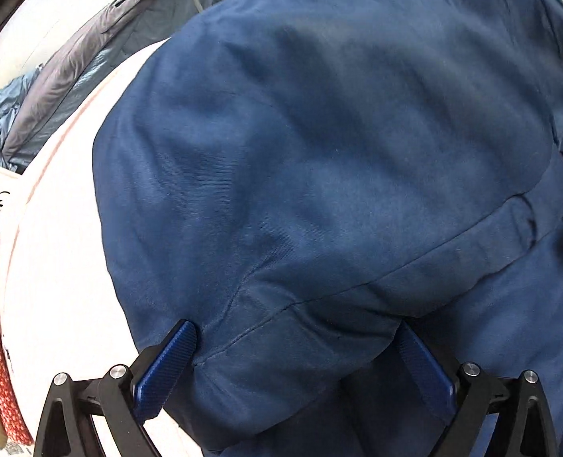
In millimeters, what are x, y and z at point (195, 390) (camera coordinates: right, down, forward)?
(-42, 76, 93)

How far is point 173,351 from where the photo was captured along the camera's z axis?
84mm

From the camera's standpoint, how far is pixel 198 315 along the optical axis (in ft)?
0.338

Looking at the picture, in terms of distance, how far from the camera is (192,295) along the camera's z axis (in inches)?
4.08

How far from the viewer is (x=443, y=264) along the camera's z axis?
0.242 ft

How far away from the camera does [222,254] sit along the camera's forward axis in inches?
3.95

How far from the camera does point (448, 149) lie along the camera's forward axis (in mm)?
72

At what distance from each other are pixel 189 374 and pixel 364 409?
0.088 meters

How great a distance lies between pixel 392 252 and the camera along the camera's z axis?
0.078 meters

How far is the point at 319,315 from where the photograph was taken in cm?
8.9

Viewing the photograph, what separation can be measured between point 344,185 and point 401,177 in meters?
0.021

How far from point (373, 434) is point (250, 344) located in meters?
0.084

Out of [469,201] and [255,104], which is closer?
[469,201]

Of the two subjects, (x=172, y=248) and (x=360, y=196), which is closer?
(x=360, y=196)

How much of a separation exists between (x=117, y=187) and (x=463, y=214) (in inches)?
6.83

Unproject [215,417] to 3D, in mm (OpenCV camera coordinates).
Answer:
(-34, 90, 88)
